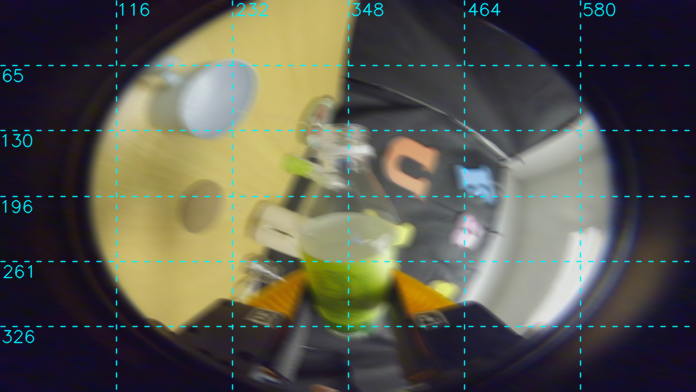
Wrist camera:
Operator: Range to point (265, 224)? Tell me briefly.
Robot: Roughly 17.8in from the viewpoint.
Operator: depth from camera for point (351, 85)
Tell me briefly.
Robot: About 30.2in from the camera.
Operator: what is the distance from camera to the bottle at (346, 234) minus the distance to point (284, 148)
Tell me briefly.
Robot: Roughly -18.1in.
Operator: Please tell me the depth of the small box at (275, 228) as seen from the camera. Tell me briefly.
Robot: Close to 18.1in.
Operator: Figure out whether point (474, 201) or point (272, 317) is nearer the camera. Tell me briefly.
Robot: That would be point (272, 317).
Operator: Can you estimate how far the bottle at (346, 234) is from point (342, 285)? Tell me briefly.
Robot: Just about 1.5in.
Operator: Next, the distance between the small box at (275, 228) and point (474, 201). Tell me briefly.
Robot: That's roughly 43.6in.
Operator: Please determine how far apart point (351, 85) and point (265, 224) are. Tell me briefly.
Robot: About 35.3in apart.
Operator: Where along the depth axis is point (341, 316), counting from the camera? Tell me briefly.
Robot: I'd estimate 4.1in.
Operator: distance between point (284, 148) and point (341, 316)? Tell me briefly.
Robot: approx 23.0in
